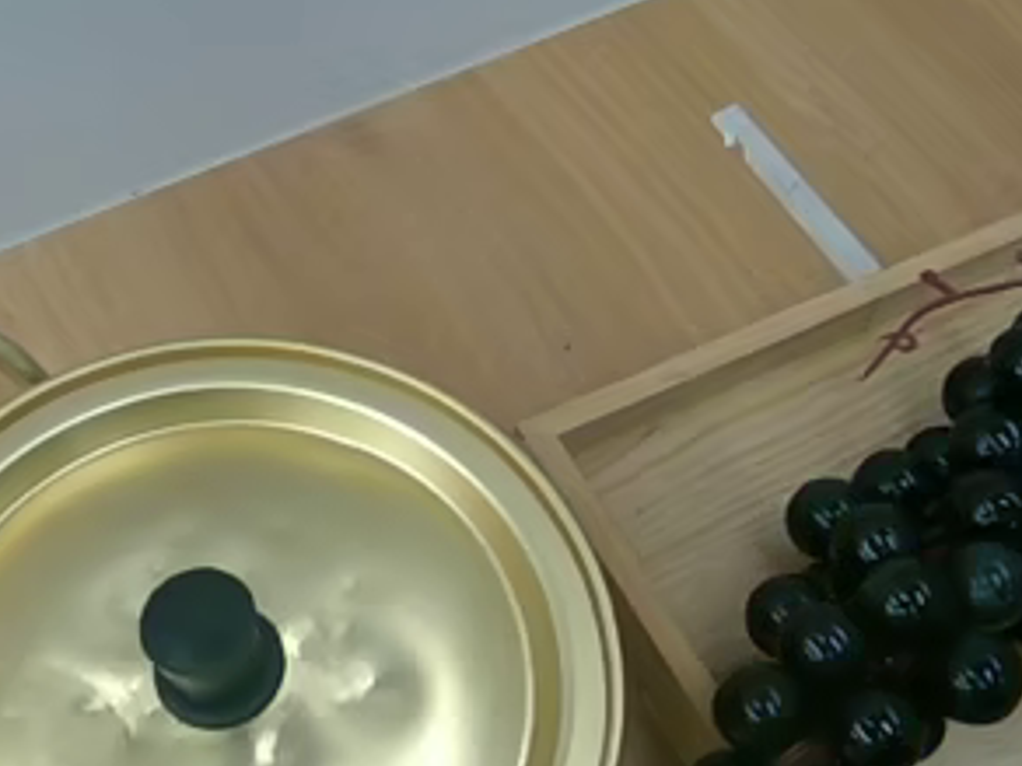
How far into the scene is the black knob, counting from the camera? 0.263 m.
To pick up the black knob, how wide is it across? 0.024 m.
